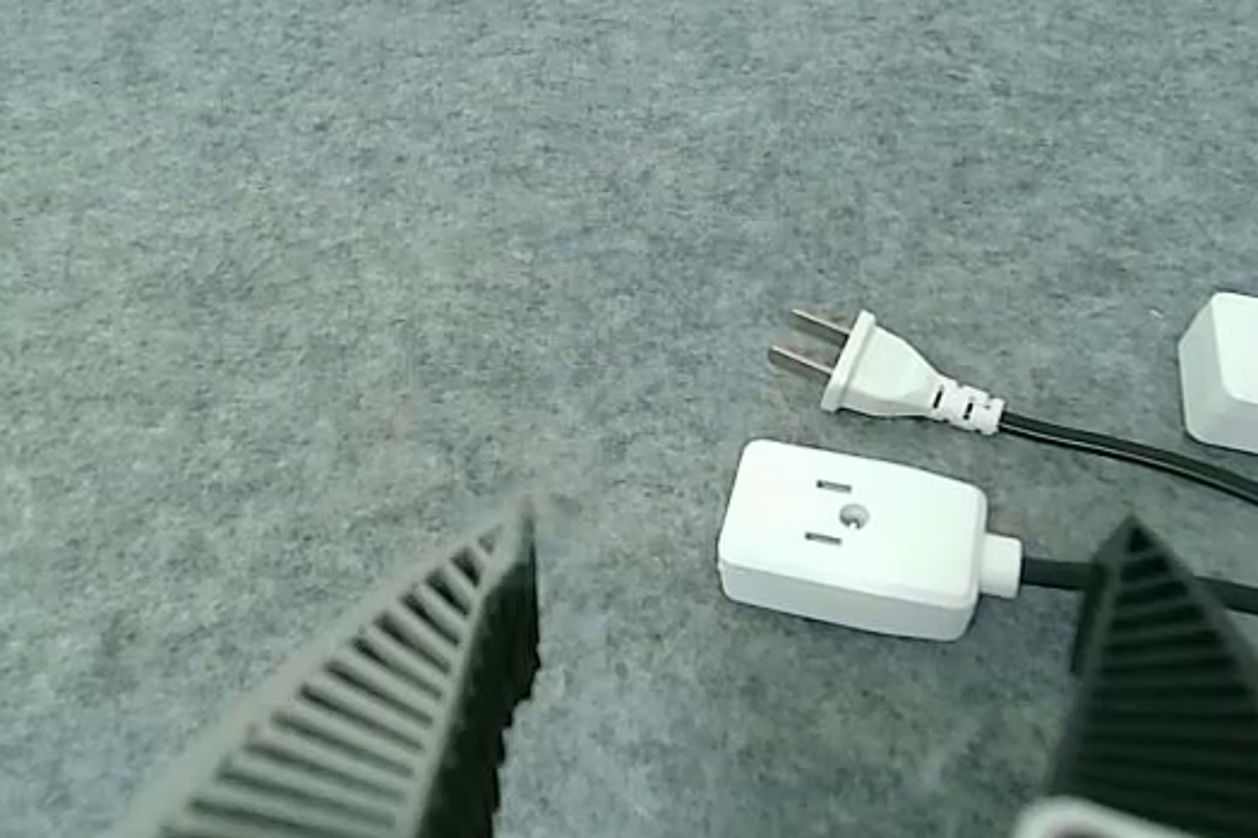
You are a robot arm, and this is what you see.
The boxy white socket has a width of 0.034 m.
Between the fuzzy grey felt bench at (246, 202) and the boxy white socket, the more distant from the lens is the fuzzy grey felt bench.
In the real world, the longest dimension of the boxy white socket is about 0.058 m.
